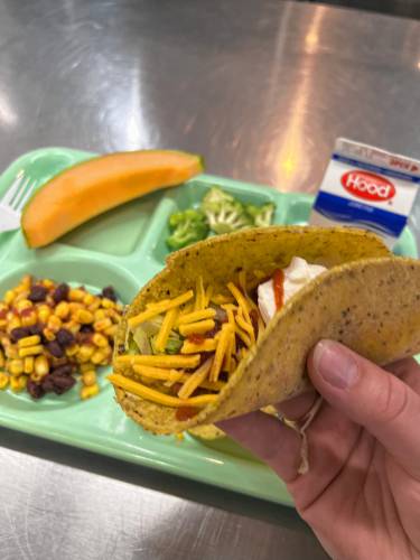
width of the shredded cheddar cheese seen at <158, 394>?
6 millimetres

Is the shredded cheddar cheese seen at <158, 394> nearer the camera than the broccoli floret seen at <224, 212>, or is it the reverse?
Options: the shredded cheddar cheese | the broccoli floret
the shredded cheddar cheese

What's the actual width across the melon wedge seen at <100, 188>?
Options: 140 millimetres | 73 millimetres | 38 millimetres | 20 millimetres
38 millimetres

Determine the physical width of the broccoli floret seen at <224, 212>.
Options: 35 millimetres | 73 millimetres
35 millimetres

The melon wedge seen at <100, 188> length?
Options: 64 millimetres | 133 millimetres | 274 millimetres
133 millimetres

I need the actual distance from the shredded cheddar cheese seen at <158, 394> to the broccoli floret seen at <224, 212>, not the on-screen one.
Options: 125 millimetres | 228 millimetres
228 millimetres

